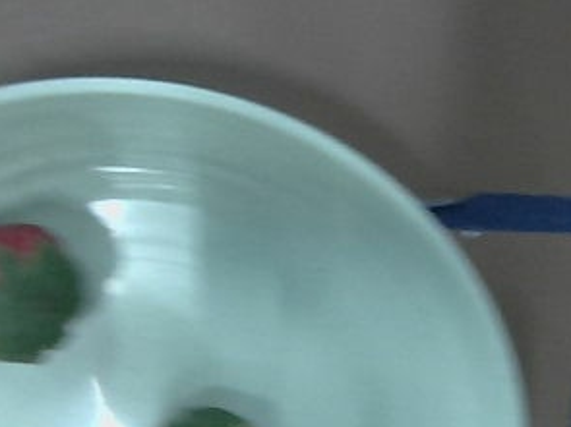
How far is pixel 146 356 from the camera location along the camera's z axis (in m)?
0.226

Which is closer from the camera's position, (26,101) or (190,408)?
(26,101)

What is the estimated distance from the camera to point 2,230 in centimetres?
20.9

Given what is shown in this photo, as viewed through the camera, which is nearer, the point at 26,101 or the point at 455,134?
the point at 26,101

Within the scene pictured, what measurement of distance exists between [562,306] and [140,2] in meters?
0.128

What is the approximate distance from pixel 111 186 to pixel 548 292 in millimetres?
111

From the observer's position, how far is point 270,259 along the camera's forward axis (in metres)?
0.218

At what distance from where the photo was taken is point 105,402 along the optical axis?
0.229m

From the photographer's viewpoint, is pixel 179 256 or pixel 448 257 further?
pixel 179 256

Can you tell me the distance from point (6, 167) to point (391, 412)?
108mm

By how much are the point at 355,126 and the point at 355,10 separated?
0.027 m

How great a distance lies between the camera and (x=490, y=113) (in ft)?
0.716

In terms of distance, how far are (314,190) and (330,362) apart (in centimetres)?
4.7

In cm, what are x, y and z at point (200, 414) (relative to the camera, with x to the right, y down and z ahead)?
(-2.0, 4.8, 21.8)

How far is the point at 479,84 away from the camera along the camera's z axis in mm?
217

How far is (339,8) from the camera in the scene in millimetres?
214

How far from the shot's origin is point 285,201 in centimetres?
21.0

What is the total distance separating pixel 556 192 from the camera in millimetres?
222

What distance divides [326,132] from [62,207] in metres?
0.064

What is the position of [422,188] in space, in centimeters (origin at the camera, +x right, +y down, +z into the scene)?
(3.4, -0.6, 22.3)

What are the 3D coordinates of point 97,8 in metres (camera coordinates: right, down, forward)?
(-0.042, -0.047, 0.215)
